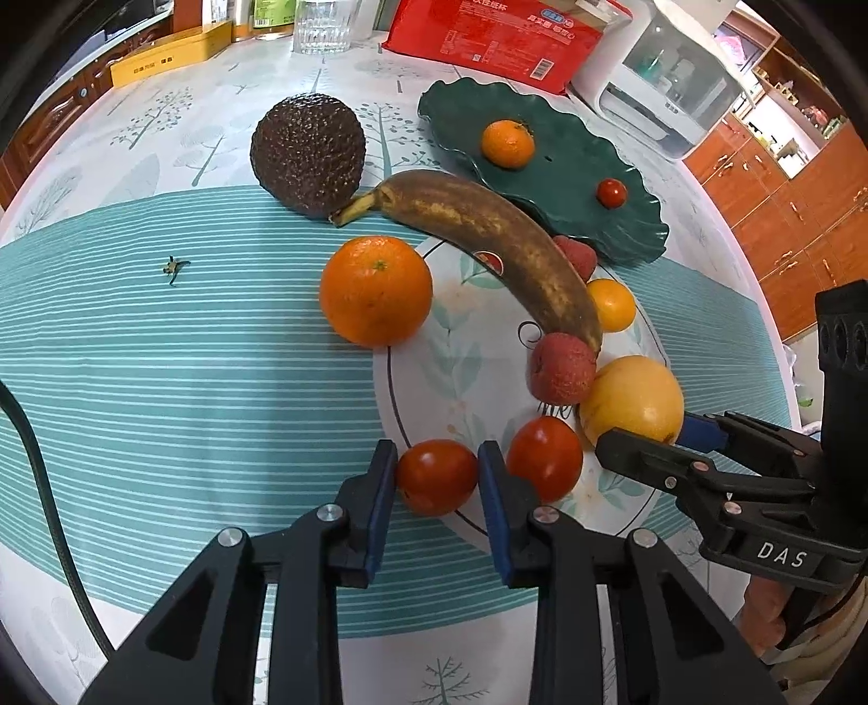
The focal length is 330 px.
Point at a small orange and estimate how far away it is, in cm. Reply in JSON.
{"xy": [375, 284], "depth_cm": 11.5}
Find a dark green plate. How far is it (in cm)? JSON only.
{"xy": [556, 187], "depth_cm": 22.6}
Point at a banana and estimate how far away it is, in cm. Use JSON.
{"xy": [459, 211], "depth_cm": 15.1}
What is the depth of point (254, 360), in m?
0.127
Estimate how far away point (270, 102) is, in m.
0.193
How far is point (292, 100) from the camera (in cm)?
11.2
